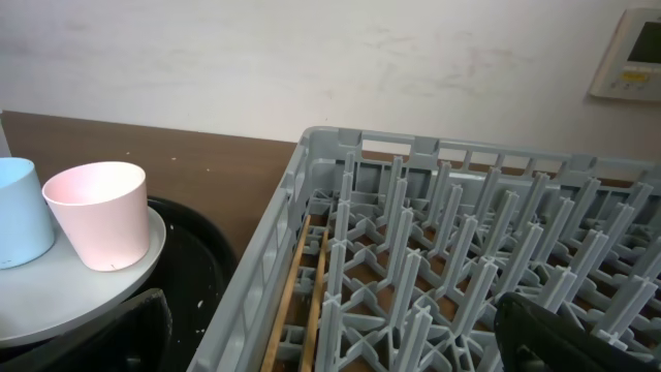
Input: Where's the pink cup at <95, 222> relative to the claw, left or right?
Output: With respect to the fingers, the pink cup at <95, 222> is located on the left.
Input: How far do I shift left or right to line up with the wooden stick at <274, 341>?
Output: Compared with the fingertips, the wooden stick at <274, 341> sits off to the side by 1.6 inches left.
Input: how far forward must the claw go to be level with the pink cup at <95, 222>
Output: The fingertips would come level with the pink cup at <95, 222> after a forward move of 6.4 inches.
Input: The light-blue cup at <26, 226> on the left side of the tool?
Output: yes
Input: tcp to the light-blue cup at <26, 226> along the approach axis, how far
Output: The forward distance from the fingertips along the tool axis to the light-blue cup at <26, 226> is 7.4 inches.
Input: Up or down in the image to point at the wooden stick at <274, 341>?
Output: In my own camera frame, to point at the wooden stick at <274, 341> I have to go down.
Input: How far must the end effector move forward until its tips are level with the wooden stick at <274, 341>?
Output: Ignoring sideways offset, the wooden stick at <274, 341> is ahead of the fingertips along the tool axis by 4.2 inches.
